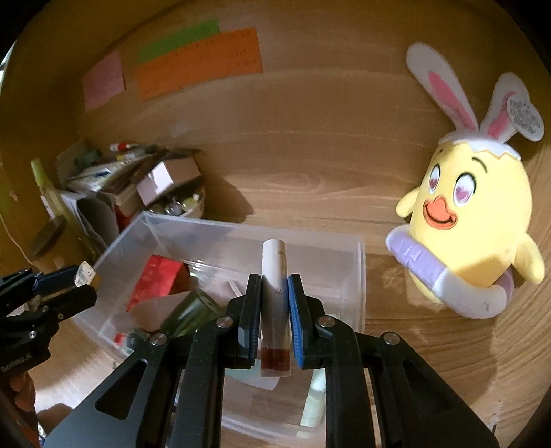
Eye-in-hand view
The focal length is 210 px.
**Question:** Compute the norm of the vector from the surface at (408, 101) to the surface at (312, 383). Use millimeters. A rough figure will do. Leave out the unit.
**Answer:** 305

**Question:** Based on this photo, what's the distance between the surface at (427, 334) and the surface at (363, 85) in millimeters? A rough figure will do. Leave out the unit.
**Answer:** 280

**Question:** Estimate the distance from the camera to the surface at (363, 85). Use millimeters. A rough figure will do. Leave out the unit.
**Answer:** 185

